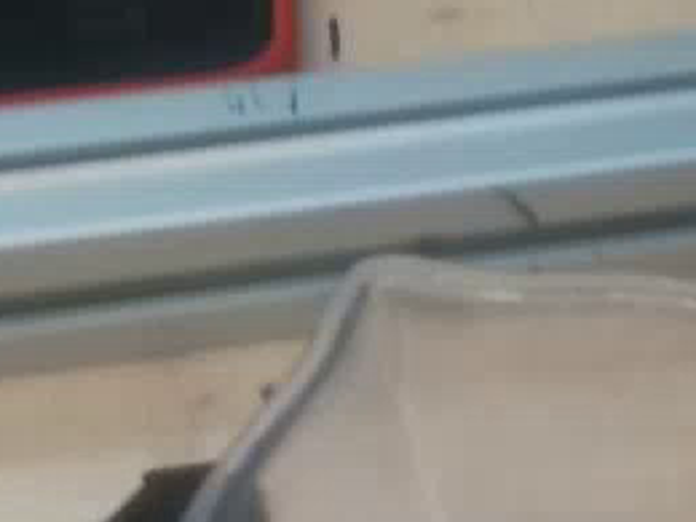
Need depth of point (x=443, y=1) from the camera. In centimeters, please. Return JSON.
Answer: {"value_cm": 30.1}
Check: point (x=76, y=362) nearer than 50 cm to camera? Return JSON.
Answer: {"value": true}
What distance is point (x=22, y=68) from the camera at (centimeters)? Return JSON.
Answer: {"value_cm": 27.4}
